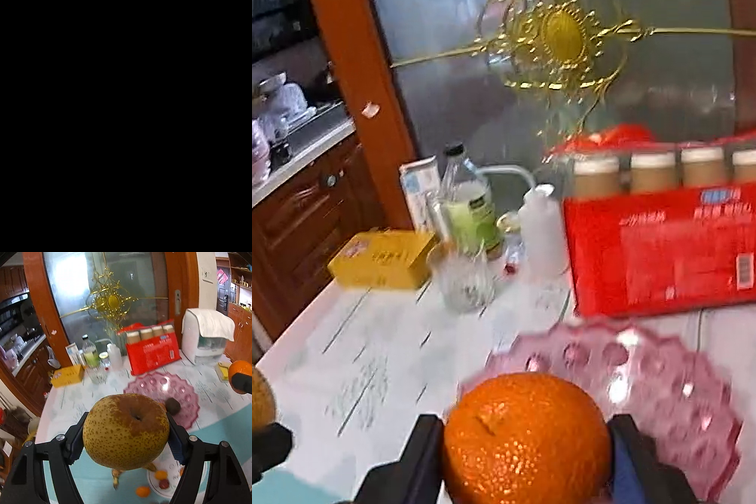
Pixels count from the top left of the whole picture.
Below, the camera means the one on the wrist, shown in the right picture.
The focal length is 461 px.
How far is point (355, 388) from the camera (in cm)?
58.9
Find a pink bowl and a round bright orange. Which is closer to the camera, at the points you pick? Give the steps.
Pink bowl: at (681, 381), depth ~ 44.8 cm
Round bright orange: at (526, 453), depth ~ 10.1 cm
Depths: 10.1 < 44.8
Closer: round bright orange
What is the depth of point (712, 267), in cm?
53.3
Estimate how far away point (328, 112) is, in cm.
164.3
